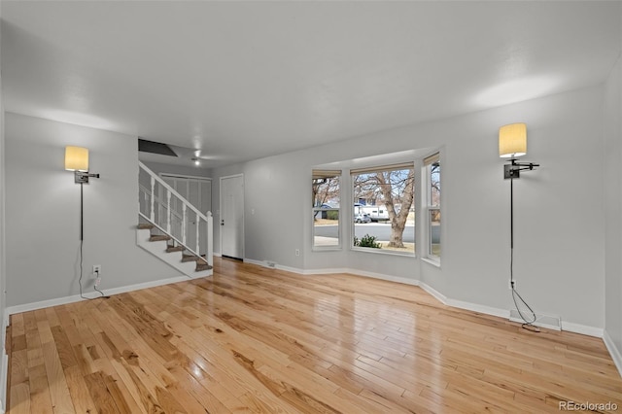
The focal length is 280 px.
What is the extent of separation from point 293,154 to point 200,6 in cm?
384

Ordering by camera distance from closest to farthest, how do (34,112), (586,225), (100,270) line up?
(586,225)
(34,112)
(100,270)

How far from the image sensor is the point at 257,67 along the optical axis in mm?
2268

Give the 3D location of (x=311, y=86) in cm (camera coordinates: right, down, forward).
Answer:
(0, -115, 261)

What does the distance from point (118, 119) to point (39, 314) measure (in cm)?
250

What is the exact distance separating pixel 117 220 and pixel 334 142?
11.8 ft

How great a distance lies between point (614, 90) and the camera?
7.48 feet

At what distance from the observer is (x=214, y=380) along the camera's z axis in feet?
6.48

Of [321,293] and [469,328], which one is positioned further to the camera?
[321,293]

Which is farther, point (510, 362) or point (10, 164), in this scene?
point (10, 164)

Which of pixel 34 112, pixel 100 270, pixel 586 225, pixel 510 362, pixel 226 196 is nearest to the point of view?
pixel 510 362

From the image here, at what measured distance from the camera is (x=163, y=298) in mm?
3779

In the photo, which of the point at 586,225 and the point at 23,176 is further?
the point at 23,176

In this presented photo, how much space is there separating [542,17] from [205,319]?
3820 mm

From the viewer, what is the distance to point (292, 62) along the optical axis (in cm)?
220

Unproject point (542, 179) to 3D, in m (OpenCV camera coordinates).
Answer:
(2.43, -0.29, 2.88)

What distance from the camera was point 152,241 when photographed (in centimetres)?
438

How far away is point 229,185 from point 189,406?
567cm

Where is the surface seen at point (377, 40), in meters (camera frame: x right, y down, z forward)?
(0.46, -1.16, 1.91)

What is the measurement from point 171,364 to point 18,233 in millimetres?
2795

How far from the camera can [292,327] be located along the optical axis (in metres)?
2.83

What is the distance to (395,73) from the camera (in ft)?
7.83

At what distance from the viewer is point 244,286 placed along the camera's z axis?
4426 millimetres
